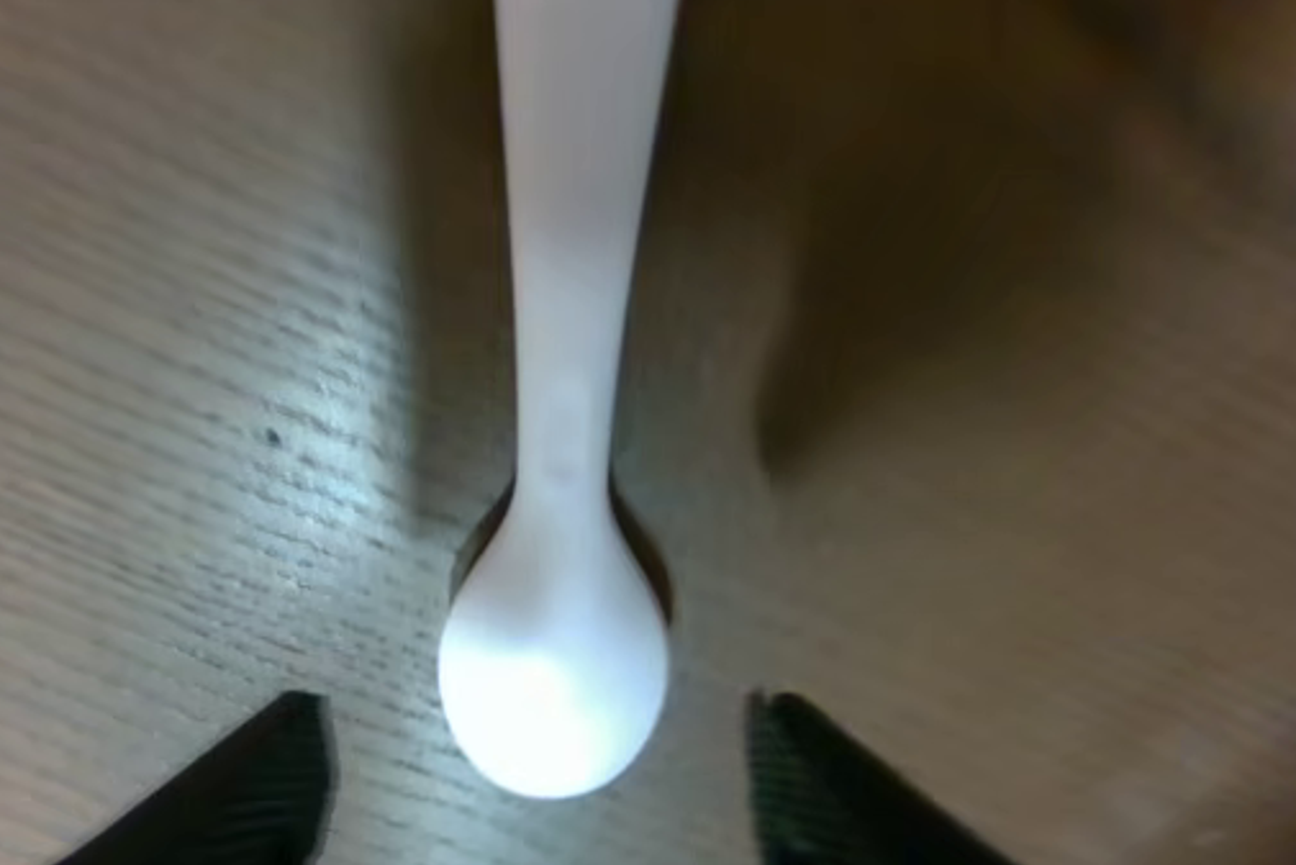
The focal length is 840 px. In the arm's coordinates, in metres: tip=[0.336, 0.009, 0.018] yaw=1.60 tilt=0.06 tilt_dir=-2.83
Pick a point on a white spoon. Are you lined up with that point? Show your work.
White spoon: pixel (555, 635)
Going straight down, the gripper lands at: (524, 663)
Error right in the picture ≈ 0.003 m
Error up in the picture ≈ 0.003 m
Picture right, in the arm's axes = (cos(yaw), sin(yaw)) = (cos(1.60), sin(1.60)) = (-0.029, 1.000)
Picture up, in the arm's axes = (-sin(yaw), cos(yaw)) = (-1.000, -0.029)
Move = error right * picture right + error up * picture up = 0.003 * (-0.029, 1.000) + 0.003 * (-1.000, -0.029) = (-0.003, 0.003) m
Goal = tip + move = (0.336, 0.009) + (-0.003, 0.003) = (0.333, 0.012) m
Distance to move = sqrt((-0.003)^2 + 0.003^2) = 0.004 m
Lined up (within 0.02 m)? 0.004 < 0.02, so yes
